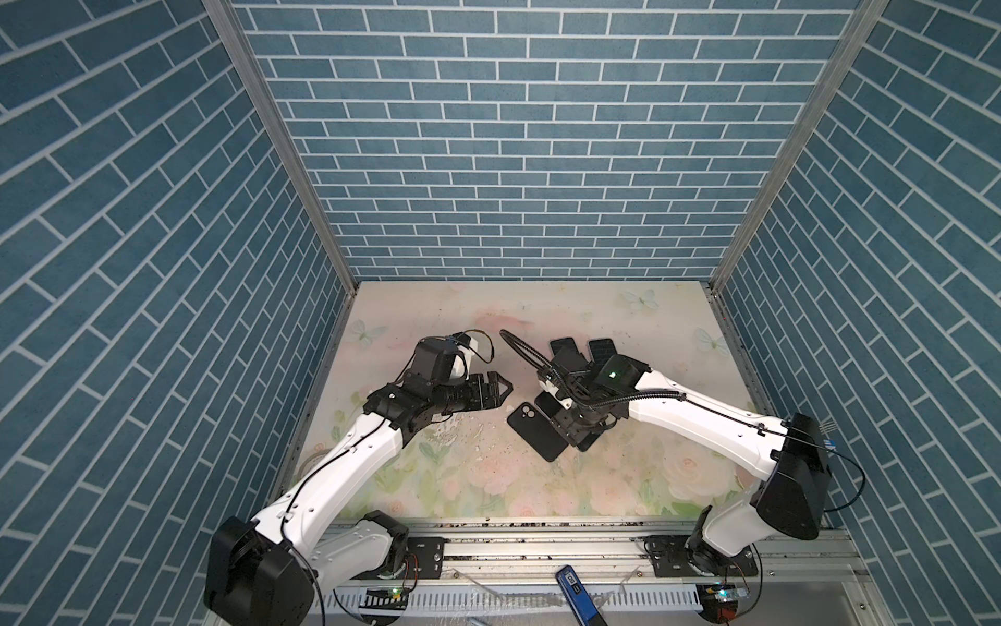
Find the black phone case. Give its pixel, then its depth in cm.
(538, 431), 92.6 cm
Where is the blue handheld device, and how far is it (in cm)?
(582, 605), 69.2 cm
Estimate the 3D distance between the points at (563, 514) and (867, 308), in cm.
72.4
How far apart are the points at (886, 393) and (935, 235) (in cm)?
28.0
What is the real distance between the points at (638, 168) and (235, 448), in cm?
109.3
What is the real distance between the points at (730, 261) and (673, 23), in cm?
69.2
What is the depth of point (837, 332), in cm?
80.4
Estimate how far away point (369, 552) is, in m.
0.593
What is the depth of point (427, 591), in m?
0.717
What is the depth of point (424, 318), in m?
1.149
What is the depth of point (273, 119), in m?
0.852
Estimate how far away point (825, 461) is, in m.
0.465
